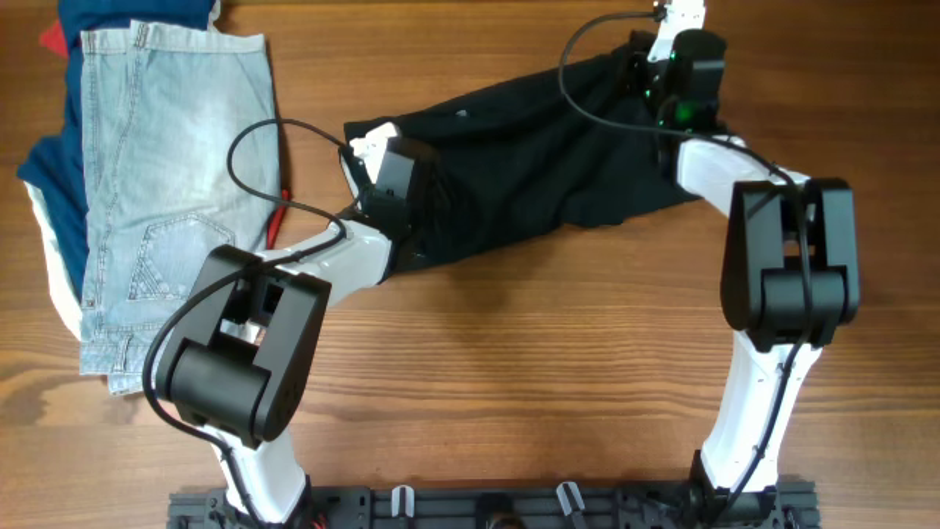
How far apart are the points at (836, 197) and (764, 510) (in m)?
0.335
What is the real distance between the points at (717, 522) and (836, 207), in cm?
34.7
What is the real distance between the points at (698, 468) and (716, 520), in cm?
5.4
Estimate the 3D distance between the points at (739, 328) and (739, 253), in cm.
6.3
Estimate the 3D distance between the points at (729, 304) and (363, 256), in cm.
33.2
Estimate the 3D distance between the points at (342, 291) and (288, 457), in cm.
17.0
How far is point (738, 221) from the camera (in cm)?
56.0
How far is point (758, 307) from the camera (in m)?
0.543
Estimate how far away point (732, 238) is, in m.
0.573
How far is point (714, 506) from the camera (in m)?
0.677
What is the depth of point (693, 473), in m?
0.729
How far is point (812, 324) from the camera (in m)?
0.556
